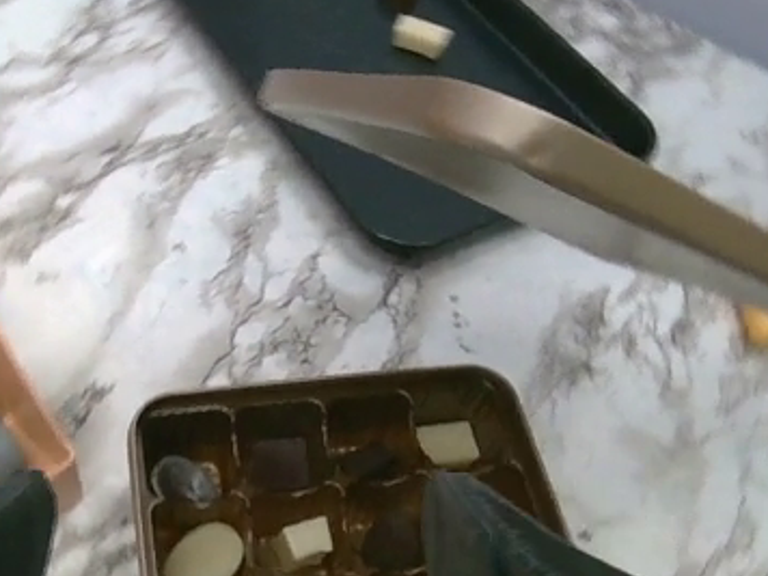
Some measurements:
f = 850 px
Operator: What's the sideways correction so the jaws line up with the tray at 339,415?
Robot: Right: 39 millimeters
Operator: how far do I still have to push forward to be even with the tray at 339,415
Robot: Approximately 168 millimeters
